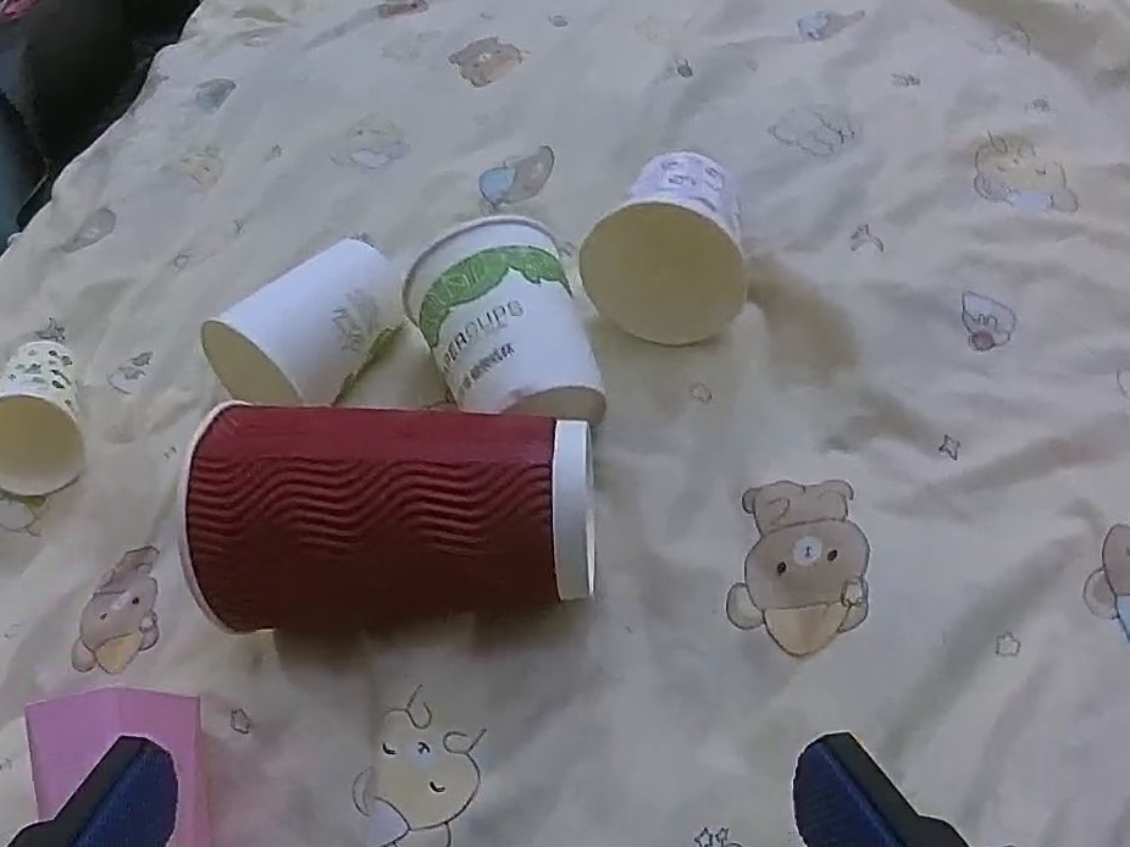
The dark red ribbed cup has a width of 0.07 m.
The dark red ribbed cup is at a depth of 0.23 m.
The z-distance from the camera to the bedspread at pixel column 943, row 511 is 0.23 m.
